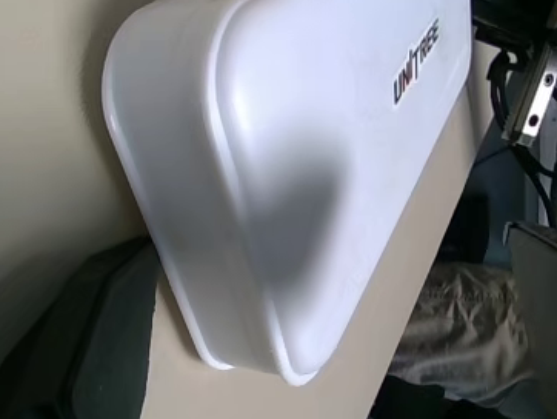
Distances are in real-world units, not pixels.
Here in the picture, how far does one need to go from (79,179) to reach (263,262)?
0.131ft

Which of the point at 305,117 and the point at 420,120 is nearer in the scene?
the point at 305,117

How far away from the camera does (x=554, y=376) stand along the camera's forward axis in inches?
3.89

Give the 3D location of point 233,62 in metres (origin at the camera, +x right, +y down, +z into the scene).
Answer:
(-0.007, -0.023, 0.096)

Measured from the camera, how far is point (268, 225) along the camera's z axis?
110 mm

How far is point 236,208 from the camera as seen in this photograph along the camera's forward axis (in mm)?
104

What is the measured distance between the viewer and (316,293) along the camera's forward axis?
5.10 inches

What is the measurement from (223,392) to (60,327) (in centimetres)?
7.9

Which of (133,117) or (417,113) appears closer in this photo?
(133,117)

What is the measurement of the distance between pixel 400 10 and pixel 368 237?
63 mm

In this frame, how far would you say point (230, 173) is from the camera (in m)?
0.102

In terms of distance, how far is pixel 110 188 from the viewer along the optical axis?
0.125m

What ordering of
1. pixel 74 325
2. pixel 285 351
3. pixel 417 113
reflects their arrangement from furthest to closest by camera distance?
pixel 417 113
pixel 285 351
pixel 74 325

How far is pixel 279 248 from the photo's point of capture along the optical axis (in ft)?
0.373

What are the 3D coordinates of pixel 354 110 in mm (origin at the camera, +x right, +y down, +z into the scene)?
(18, -23, 140)

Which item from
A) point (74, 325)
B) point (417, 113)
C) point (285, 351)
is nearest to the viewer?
point (74, 325)

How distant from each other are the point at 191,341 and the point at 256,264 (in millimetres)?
42

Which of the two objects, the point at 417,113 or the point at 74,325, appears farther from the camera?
the point at 417,113

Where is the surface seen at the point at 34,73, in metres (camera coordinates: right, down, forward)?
(-0.042, -0.024, 0.107)

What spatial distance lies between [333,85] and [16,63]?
0.061 metres

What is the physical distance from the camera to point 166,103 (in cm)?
10.0

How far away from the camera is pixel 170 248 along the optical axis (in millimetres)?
118
